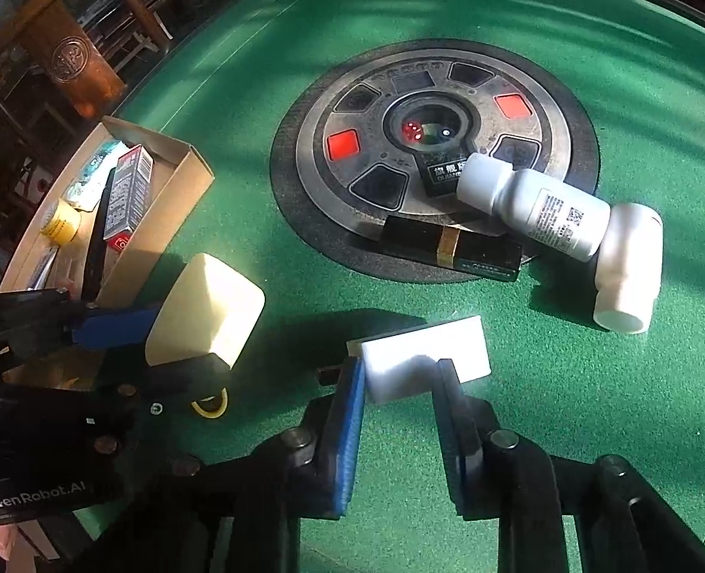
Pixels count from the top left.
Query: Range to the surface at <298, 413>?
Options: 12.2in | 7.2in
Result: 7.2in
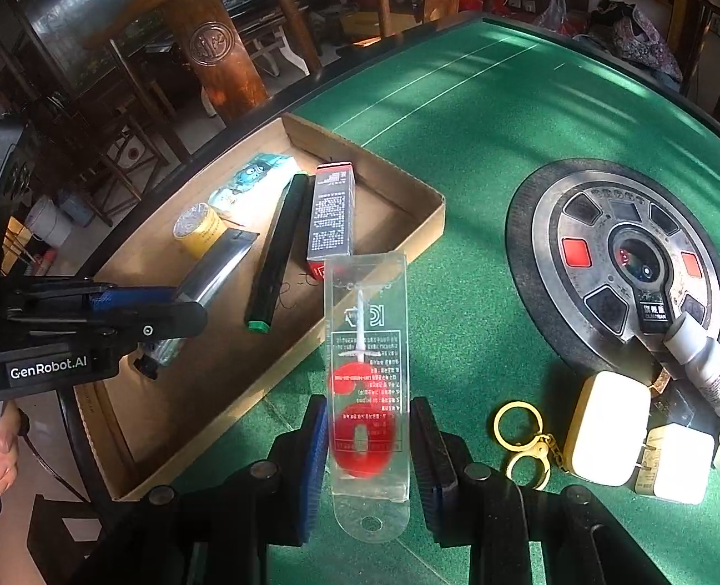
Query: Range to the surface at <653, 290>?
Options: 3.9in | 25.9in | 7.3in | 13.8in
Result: 7.3in
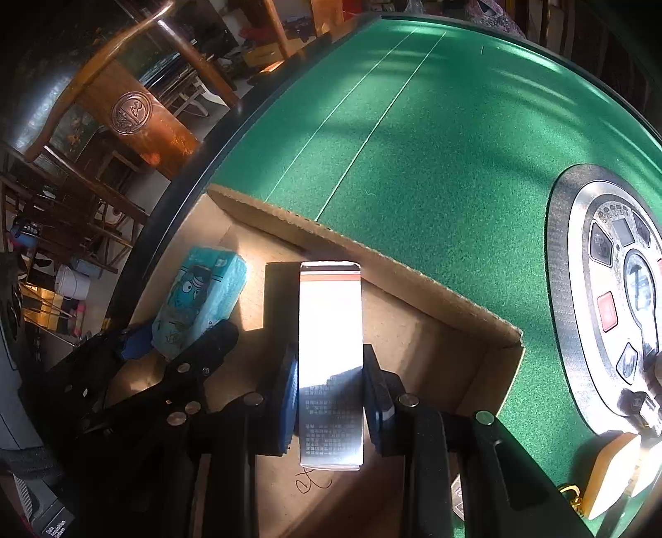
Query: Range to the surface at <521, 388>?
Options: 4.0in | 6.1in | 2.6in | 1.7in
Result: 4.0in
